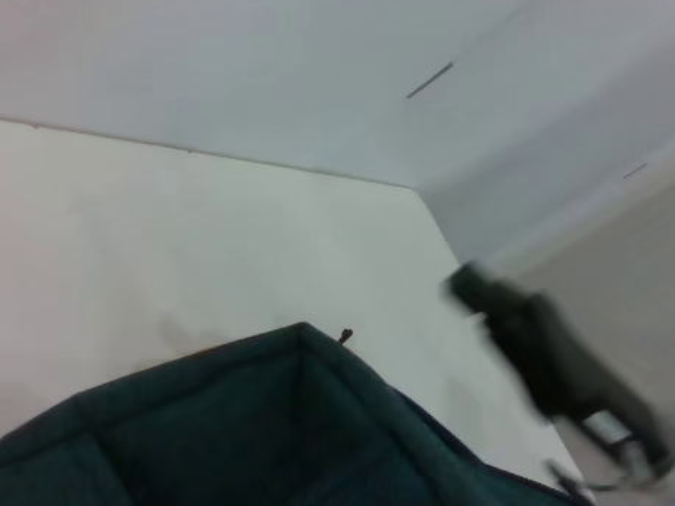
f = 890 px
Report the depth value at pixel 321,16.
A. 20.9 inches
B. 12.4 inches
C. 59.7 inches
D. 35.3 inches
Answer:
A
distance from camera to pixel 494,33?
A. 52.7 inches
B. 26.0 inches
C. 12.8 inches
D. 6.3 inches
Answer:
B
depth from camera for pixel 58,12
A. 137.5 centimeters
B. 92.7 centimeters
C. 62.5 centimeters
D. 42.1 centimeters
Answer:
D
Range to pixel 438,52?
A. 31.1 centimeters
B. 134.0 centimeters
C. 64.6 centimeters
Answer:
C
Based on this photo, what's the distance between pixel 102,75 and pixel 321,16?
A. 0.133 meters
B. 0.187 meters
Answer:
A
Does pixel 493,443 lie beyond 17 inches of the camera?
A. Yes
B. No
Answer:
A
